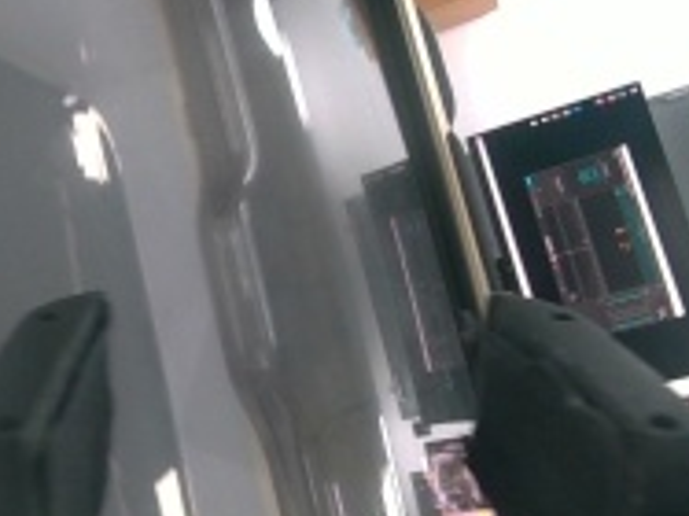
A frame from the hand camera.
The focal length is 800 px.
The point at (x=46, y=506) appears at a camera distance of 6.7 cm.
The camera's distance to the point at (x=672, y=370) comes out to 166.7 cm.
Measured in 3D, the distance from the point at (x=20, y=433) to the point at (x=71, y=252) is 19.7 cm.
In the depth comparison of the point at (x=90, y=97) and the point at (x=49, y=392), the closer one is the point at (x=49, y=392).
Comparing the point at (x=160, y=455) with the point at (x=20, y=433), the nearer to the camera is the point at (x=20, y=433).
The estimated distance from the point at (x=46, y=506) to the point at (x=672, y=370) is 174.2 cm.
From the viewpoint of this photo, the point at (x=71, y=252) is 25.5 cm away.
